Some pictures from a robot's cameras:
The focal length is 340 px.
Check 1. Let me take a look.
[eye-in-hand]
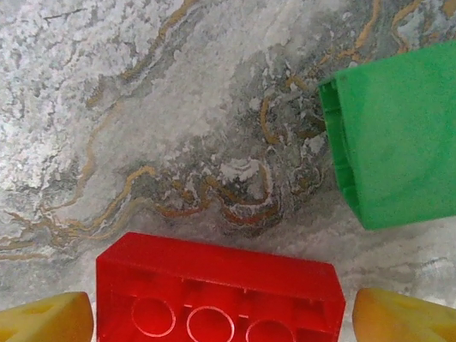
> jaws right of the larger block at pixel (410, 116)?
no
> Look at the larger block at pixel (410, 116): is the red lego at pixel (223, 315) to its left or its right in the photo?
left
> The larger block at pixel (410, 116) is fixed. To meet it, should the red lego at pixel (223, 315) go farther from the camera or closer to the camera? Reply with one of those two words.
closer
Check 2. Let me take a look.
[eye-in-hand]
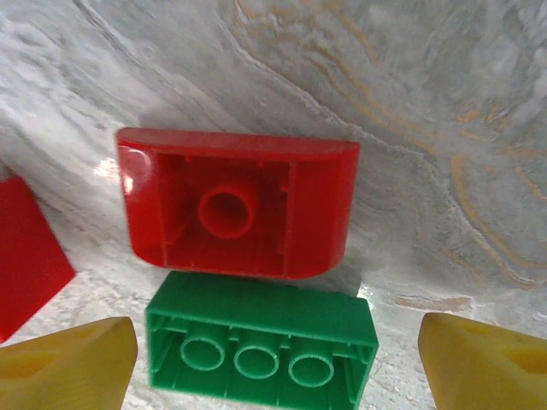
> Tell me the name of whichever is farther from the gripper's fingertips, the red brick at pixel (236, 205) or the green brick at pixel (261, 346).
the red brick
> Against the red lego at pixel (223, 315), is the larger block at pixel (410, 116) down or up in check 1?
up
